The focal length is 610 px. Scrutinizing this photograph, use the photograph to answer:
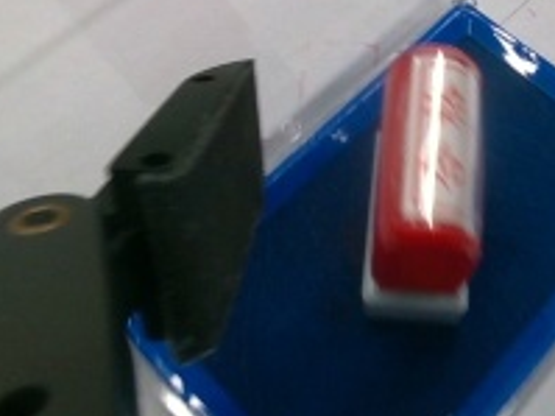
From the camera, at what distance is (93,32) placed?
208mm

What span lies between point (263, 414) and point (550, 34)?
0.142 m

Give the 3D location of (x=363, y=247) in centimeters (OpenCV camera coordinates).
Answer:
(2.2, 1.0, 15.3)

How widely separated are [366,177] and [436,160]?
6.5 cm

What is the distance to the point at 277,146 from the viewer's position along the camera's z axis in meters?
0.183

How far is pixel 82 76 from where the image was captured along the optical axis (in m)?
0.202

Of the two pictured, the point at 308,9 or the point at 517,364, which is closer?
the point at 517,364

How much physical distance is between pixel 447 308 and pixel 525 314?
0.025 m

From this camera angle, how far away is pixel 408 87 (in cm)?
10.1

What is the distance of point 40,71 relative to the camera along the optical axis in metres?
0.205

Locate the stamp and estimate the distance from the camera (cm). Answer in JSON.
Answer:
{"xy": [430, 177], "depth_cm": 9.5}

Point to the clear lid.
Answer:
(149,12)

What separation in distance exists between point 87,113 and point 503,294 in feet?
0.441

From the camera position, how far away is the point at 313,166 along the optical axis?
162 millimetres

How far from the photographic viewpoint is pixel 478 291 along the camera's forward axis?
0.473 feet

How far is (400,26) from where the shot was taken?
0.191m

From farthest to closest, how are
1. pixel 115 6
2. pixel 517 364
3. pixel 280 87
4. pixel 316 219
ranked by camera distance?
pixel 115 6 → pixel 280 87 → pixel 316 219 → pixel 517 364

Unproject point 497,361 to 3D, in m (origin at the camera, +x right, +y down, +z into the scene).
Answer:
(0.052, 0.036, 0.137)

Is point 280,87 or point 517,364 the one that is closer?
point 517,364
